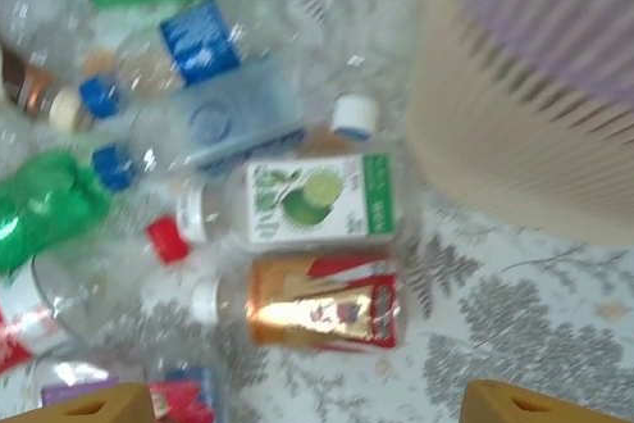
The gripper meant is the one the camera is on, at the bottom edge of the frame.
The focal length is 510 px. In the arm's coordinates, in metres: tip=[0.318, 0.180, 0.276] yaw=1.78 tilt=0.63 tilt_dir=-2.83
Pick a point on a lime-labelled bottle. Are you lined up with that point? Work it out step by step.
Lime-labelled bottle: pixel (310, 203)
Spot straight below the gripper: (332, 341)
Gap right in the picture ~ -0.014 m
Gap up in the picture ~ 0.086 m
Picture right, in the arm's axes = (cos(yaw), sin(yaw)) = (cos(1.78), sin(1.78)) = (-0.208, 0.978)
Picture up, in the arm's axes = (-sin(yaw), cos(yaw)) = (-0.978, -0.208)
Move = gap right * picture right + gap up * picture up = -0.014 * (-0.208, 0.978) + 0.086 * (-0.978, -0.208) = (-0.081, -0.032) m
New position = tip + move = (0.318, 0.180) + (-0.081, -0.032) = (0.237, 0.148) m
Distance to move = sqrt((-0.081)**2 + (-0.032)**2) = 0.087 m
Lined up (within 0.02 m)? 0.087 >= 0.02, so no
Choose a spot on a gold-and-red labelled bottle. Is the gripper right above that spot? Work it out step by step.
Gold-and-red labelled bottle: pixel (323, 303)
Spot straight below the gripper: (332, 341)
Gap right in the picture ~ -0.005 m
Gap up in the picture ~ 0.023 m
Picture right, in the arm's axes = (cos(yaw), sin(yaw)) = (cos(1.78), sin(1.78)) = (-0.208, 0.978)
Picture up, in the arm's axes = (-sin(yaw), cos(yaw)) = (-0.978, -0.208)
Move = gap right * picture right + gap up * picture up = -0.005 * (-0.208, 0.978) + 0.023 * (-0.978, -0.208) = (-0.021, -0.010) m
New position = tip + move = (0.318, 0.180) + (-0.021, -0.010) = (0.297, 0.170) m
Distance to move = sqrt((-0.021)**2 + (-0.010)**2) = 0.023 m
Lined up (within 0.02 m)? 0.023 >= 0.02, so no
